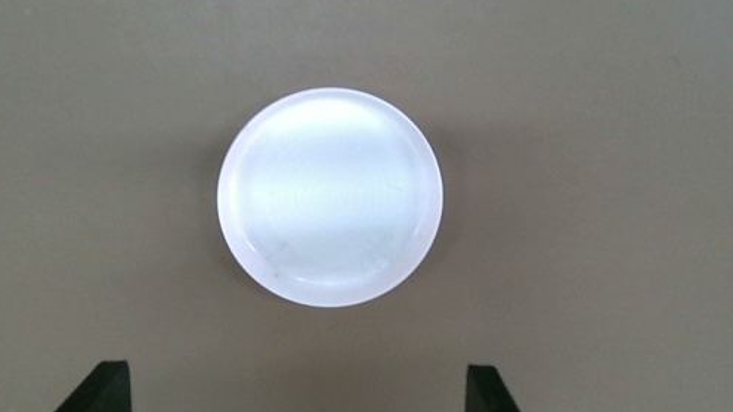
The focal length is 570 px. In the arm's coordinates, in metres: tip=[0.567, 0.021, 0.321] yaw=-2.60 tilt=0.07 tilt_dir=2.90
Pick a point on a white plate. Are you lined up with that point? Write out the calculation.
White plate: at (330, 195)
Going straight down, the gripper lands at: (305, 179)
Gap right in the picture ~ 0.020 m
Gap up in the picture ~ -0.013 m
Picture right, in the arm's axes = (cos(yaw), sin(yaw)) = (cos(-2.60), sin(-2.60)) = (-0.857, -0.516)
Picture up, in the arm's axes = (-sin(yaw), cos(yaw)) = (0.516, -0.857)
Move = gap right * picture right + gap up * picture up = 0.020 * (-0.857, -0.516) + (-0.013) * (0.516, -0.857) = (-0.024, 0.001) m
New position = tip + move = (0.567, 0.021) + (-0.024, 0.001) = (0.543, 0.022) m
Length of the move = sqrt((-0.024)**2 + 0.001**2) = 0.024 m
Lined up (within 0.02 m)? 0.024 >= 0.02, so no
